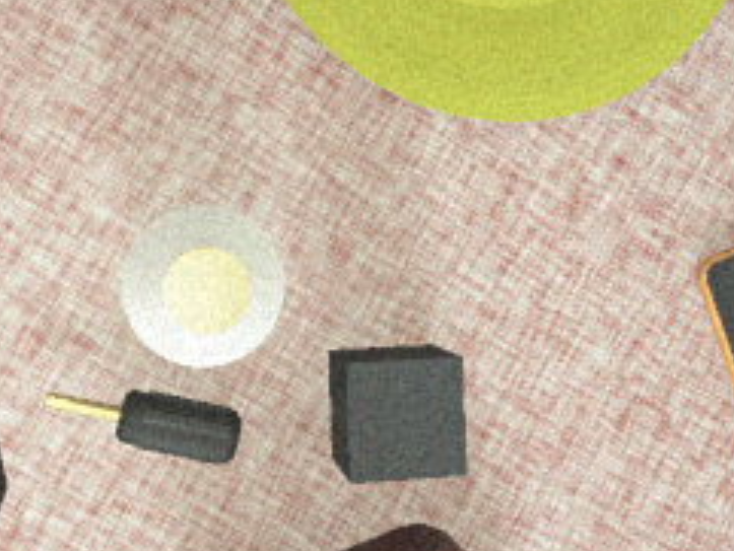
Depth of the cube @ [397, 412] from the viewer?
[a] 94.9 centimeters
[b] 64.0 centimeters
[c] 140.6 centimeters
[d] 43.2 centimeters
Answer:
[d] 43.2 centimeters
Which object, the surface at [415, 153] or the bottle @ [202, 284], has more distance to the camera?
[a] the surface at [415, 153]
[b] the bottle @ [202, 284]
Answer:
[a] the surface at [415, 153]
Measure how far the surface at [549, 50] and the bottle @ [202, 284] are from each other.
[a] 13.5 centimeters
[b] 22.8 centimeters
Answer:
[b] 22.8 centimeters
Depth estimate for the screwdriver @ [162, 424], please.
[a] 44.0 centimeters
[b] 94.8 centimeters
Answer:
[a] 44.0 centimeters
Between the cube @ [397, 412] and the screwdriver @ [162, 424], how far is it?
[a] 10.2 centimeters
[b] 5.8 centimeters
[c] 31.9 centimeters
[d] 18.1 centimeters
Answer:
[a] 10.2 centimeters
What distance separates the surface at [415, 153] from the surface at [555, 406]?
[a] 14.1 centimeters
[b] 45.8 centimeters
[c] 25.4 centimeters
Answer:
[a] 14.1 centimeters
